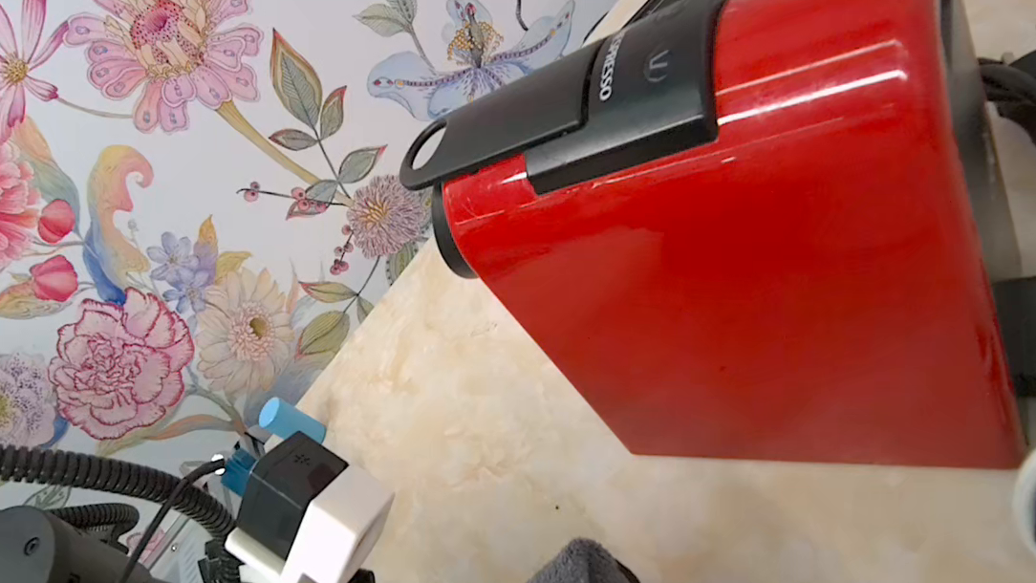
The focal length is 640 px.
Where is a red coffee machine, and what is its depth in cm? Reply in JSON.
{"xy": [722, 204], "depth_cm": 21.2}
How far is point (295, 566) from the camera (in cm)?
21.2
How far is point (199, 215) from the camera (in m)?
0.64
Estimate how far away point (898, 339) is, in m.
0.23
